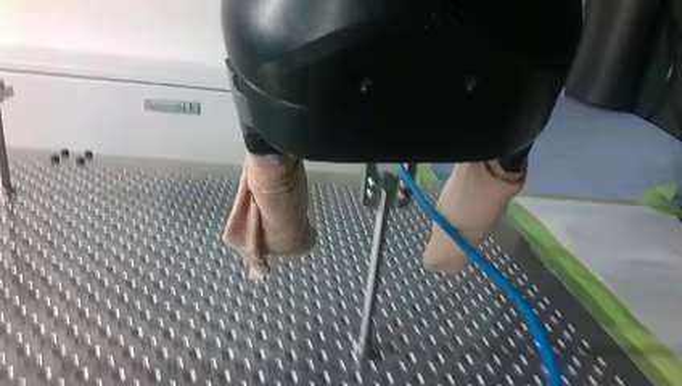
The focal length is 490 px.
Of pixel (78, 180) and pixel (592, 118), the one sitting further away is pixel (592, 118).
Of the two, pixel (188, 61) and pixel (314, 340), the one nearest the camera is pixel (314, 340).
The straight-line distance between pixel (375, 214) and pixel (592, 118) is 73.9 centimeters.
The camera is separated from pixel (386, 324) by 36.5 centimeters.
Measured from the camera, the farther of pixel (375, 214) and pixel (386, 293) is pixel (375, 214).
